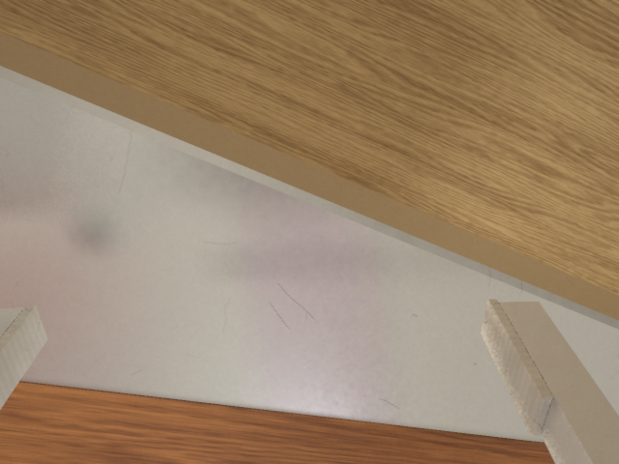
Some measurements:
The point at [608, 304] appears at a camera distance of 6.4 in.
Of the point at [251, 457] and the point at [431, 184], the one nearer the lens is the point at [251, 457].
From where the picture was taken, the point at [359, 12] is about 29.5 in away.
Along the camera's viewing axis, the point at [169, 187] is 5.0 in out.
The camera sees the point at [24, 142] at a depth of 4.8 in.
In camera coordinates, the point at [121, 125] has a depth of 4.7 in.
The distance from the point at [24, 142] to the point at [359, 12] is 28.4 in.
